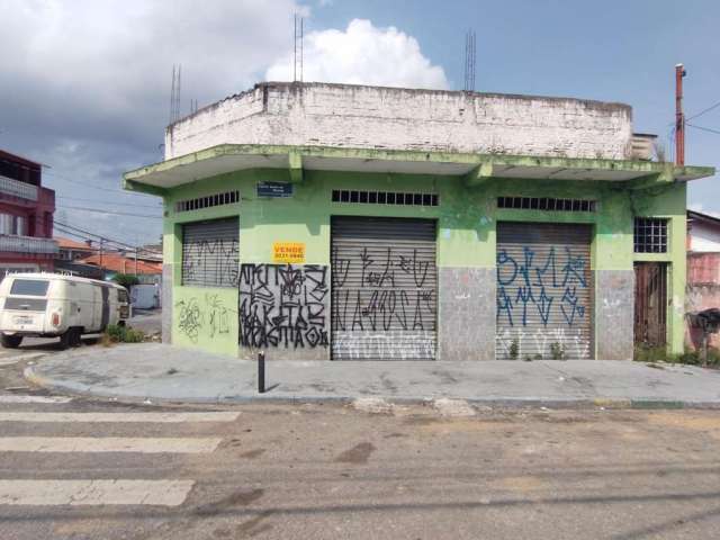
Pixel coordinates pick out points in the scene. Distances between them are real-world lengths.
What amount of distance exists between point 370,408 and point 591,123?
8.51 m

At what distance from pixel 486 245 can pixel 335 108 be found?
4523mm

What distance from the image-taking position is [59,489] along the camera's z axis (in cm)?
421

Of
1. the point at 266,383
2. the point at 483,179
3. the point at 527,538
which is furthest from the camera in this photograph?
the point at 483,179

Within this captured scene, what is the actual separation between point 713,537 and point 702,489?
103 centimetres

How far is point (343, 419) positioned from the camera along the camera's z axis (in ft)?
21.9

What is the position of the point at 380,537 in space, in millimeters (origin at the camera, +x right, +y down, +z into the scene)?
(154, 1971, 3504)

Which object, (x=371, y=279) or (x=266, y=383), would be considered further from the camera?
(x=371, y=279)

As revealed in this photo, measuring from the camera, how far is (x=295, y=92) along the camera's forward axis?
1031 cm

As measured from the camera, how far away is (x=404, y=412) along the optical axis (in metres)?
7.08

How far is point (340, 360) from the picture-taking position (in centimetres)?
1048

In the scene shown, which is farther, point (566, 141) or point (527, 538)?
point (566, 141)

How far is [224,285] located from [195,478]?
7217 millimetres

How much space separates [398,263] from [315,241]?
6.45 feet

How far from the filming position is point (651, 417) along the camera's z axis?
279 inches

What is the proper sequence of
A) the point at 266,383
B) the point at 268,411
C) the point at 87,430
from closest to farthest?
the point at 87,430
the point at 268,411
the point at 266,383

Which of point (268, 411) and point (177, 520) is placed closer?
point (177, 520)

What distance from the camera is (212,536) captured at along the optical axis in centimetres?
350

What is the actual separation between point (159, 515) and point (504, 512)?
279 centimetres

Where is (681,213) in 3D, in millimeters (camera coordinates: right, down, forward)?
(7609, -1346, 11250)

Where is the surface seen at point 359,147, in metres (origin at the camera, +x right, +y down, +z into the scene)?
(-0.01, -2.55, 9.93)

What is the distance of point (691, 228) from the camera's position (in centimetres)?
1998

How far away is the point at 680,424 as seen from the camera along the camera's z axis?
6750mm
